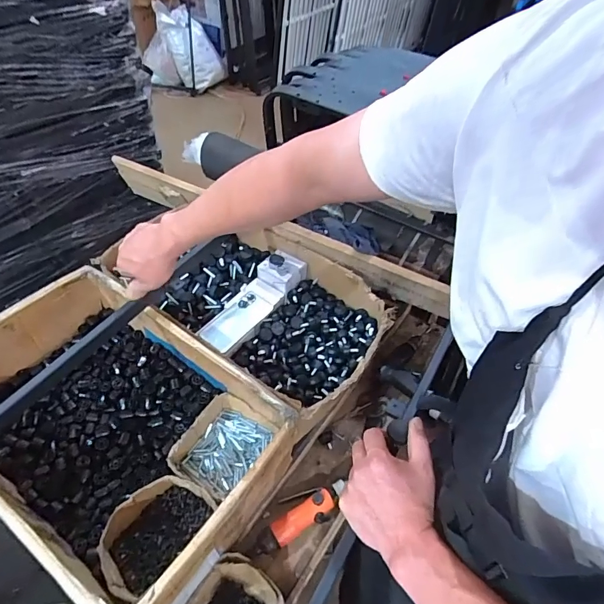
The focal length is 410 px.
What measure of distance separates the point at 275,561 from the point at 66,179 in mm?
1274

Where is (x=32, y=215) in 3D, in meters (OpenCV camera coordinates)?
(-0.871, -0.279, 1.341)

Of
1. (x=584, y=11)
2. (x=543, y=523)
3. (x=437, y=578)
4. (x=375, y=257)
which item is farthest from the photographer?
(x=375, y=257)

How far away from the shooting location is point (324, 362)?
833mm

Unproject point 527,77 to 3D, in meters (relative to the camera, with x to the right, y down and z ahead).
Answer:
(0.140, -0.139, 0.257)

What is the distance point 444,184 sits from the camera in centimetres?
35.9

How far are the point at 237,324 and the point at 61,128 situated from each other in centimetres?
90.6

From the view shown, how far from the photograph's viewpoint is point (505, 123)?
269 millimetres

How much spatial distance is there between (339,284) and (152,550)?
1.966ft

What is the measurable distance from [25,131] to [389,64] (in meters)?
1.029

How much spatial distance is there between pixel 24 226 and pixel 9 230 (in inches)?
1.75

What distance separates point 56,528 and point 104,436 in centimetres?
15.1

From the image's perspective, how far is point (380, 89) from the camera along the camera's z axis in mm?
946

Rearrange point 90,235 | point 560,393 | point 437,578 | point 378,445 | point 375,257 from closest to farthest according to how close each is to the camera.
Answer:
point 560,393, point 437,578, point 378,445, point 375,257, point 90,235

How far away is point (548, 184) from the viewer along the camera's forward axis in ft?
0.873

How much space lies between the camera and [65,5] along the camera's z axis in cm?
112.6

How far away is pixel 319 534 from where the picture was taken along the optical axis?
0.730 m

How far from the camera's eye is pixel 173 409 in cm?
76.8

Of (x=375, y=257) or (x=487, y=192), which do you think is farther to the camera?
(x=375, y=257)

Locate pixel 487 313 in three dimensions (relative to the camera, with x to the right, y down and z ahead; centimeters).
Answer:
(15.2, 0.9, 34.0)

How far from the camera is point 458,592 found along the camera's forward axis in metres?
0.382

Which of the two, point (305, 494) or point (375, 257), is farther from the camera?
point (375, 257)
